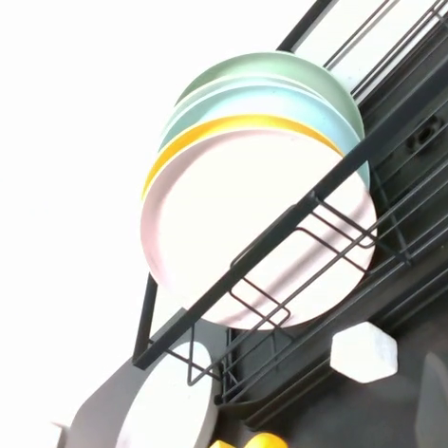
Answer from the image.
Operator: Planning a pinch grasp on the white cube: how wide is it? Measure in cm. Leave out the unit.
Robot: 4.9
Operator: What's the camera's distance to the white cube? Measure in cm. Leave out the unit.
Robot: 41.7
